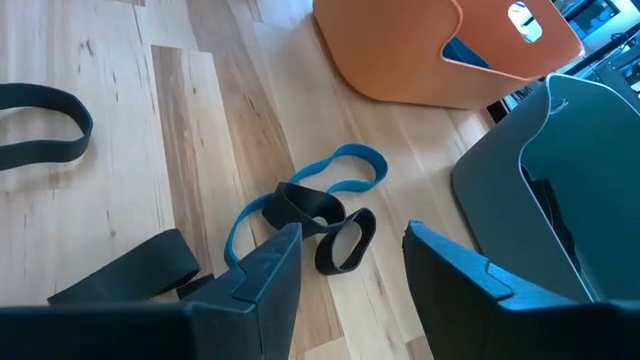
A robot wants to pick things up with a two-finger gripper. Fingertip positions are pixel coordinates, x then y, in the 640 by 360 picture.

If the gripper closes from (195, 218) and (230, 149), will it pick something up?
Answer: No

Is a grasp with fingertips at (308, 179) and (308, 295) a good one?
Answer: Yes

